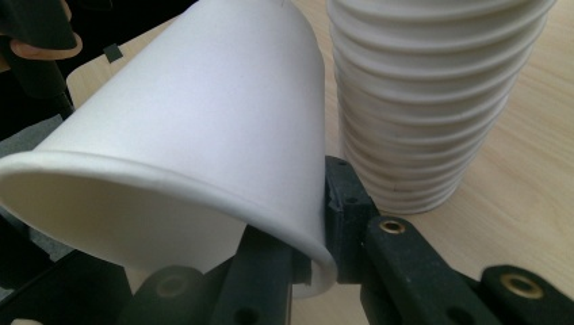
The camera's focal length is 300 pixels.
<question>How far from the camera would you say point (428, 289) is?</question>
<answer>52 mm.</answer>
<question>Tell me the distance between point (337, 248) and point (379, 134).</question>
<answer>87 mm.</answer>
<question>camera to point (379, 134) longer than camera to point (523, 107)?</question>
<answer>No.</answer>
<question>Please report the distance between the lens and point (152, 104).</question>
<answer>68 mm.</answer>
<question>Now find how far point (152, 104) is from point (523, 107).</question>
<answer>277 mm.</answer>
<question>Is point (378, 129) farther from the camera than point (337, 248), or is it the other way around?</question>
<answer>Point (378, 129).</answer>
<question>Let me know the depth of point (286, 282).</question>
<answer>57 mm.</answer>
